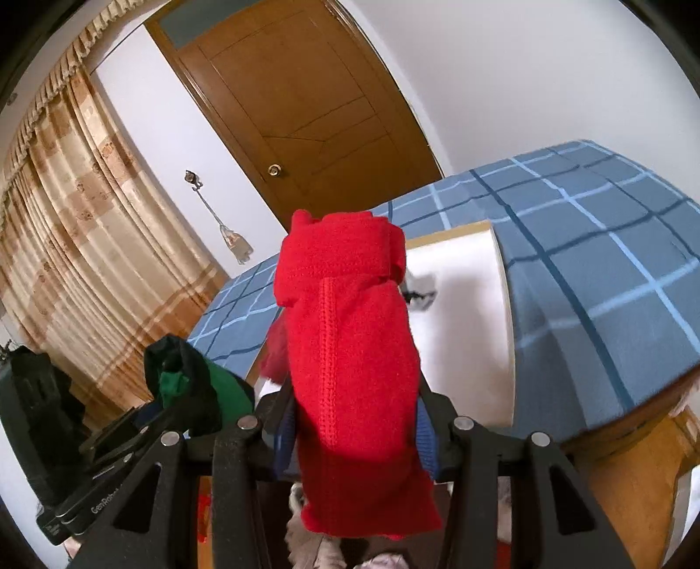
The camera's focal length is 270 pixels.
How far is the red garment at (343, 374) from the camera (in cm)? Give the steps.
Real size ~ 4.6 cm
Edge pixels: (291, 381), (420, 365)
Apparent size = sqrt((420 - 291)**2 + (381 - 365)**2) = 130 px
Depth = focal length * real size / apparent size = 270 * 4.6 / 130 = 9.6 cm
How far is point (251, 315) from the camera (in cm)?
51.8
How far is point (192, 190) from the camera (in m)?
1.318
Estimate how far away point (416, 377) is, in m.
0.092
